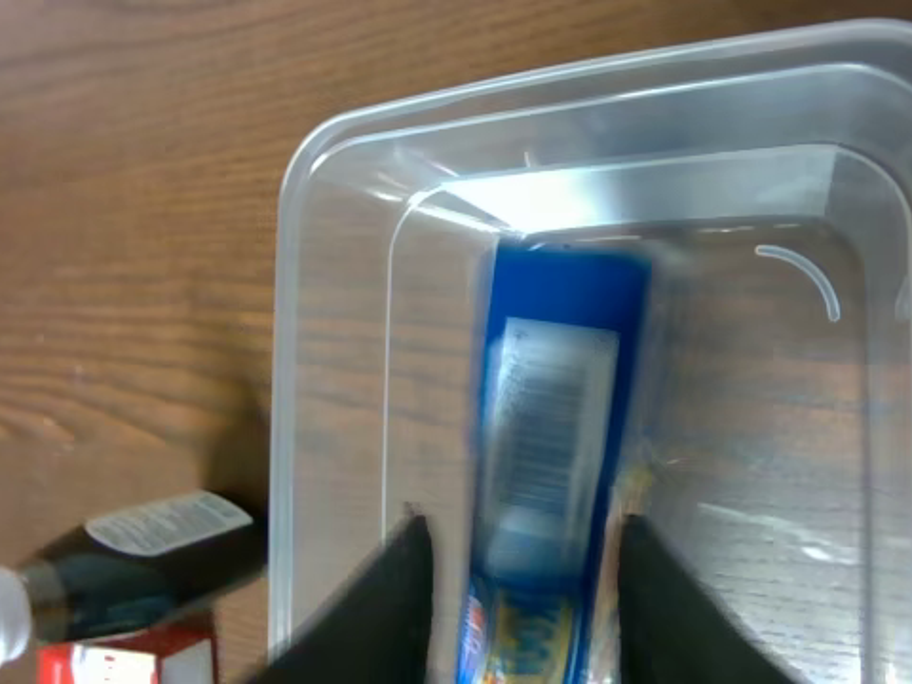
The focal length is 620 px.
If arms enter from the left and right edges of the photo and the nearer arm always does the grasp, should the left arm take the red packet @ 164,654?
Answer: Yes
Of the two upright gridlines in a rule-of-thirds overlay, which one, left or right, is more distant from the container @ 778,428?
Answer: Left
